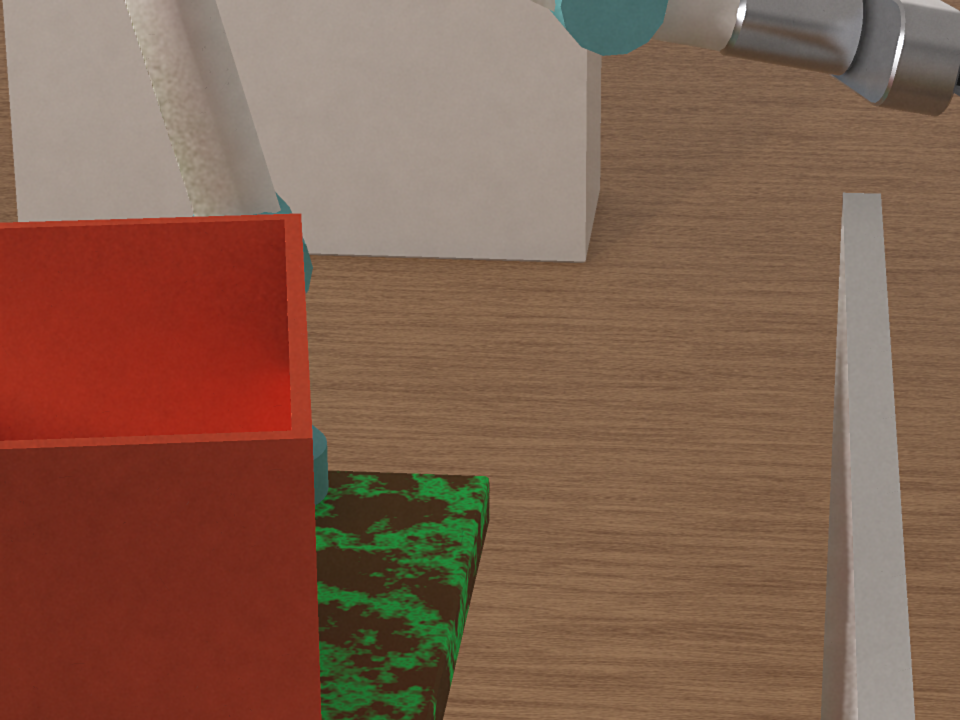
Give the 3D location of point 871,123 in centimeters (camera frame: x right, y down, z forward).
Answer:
(63.9, -38.6, 484.6)

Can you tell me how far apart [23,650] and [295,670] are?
108 millimetres

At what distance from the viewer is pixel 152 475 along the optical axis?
1.147 metres

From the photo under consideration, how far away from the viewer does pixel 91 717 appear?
1.185m

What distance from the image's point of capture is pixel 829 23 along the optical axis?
1.564 metres

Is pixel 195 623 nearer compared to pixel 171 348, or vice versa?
pixel 195 623

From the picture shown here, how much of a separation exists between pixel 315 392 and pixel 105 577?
2661 millimetres

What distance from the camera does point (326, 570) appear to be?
60.35 inches

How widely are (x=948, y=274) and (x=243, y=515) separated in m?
3.143

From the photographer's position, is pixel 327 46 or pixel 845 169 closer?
pixel 327 46

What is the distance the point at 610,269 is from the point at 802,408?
1.809ft

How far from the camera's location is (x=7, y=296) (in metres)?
1.382

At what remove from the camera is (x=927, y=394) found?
3.801m

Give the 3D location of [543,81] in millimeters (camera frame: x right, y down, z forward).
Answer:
(89, -390, 4153)

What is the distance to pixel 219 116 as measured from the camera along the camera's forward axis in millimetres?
1510

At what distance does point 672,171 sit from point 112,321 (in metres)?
3.283

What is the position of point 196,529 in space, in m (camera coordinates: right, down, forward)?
(-0.110, 0.066, 1.157)

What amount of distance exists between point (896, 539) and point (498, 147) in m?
3.042

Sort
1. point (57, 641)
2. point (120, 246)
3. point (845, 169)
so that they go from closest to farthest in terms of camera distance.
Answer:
1. point (57, 641)
2. point (120, 246)
3. point (845, 169)

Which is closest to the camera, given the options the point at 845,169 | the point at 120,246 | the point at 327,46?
the point at 120,246

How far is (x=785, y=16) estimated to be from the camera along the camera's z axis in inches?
61.36

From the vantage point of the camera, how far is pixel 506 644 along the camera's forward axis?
3178mm
